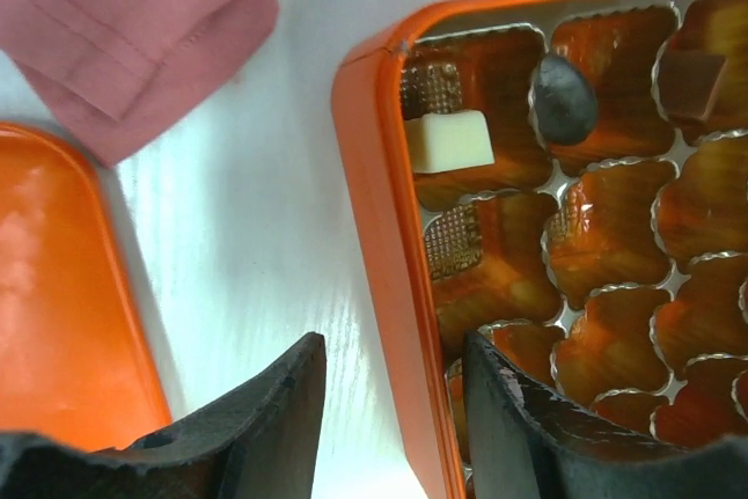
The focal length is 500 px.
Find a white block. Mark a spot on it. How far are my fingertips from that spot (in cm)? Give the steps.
Where the fingertips would meet: at (392, 342), depth ≈ 14.9 cm
White block: at (449, 139), depth ≈ 13.6 cm
Forward = object depth - fingertip depth = 13.6 - 14.9 = -1.3 cm
Right of the fingertips ≈ 1.6 cm
Down from the fingertips ≈ -5.7 cm
Distance = √(forward² + right² + down²) = √((-1.3)² + 1.6² + (-5.7)²) = 6.1 cm
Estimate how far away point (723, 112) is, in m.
0.171
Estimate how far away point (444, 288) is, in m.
0.172
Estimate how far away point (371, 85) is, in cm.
11.2
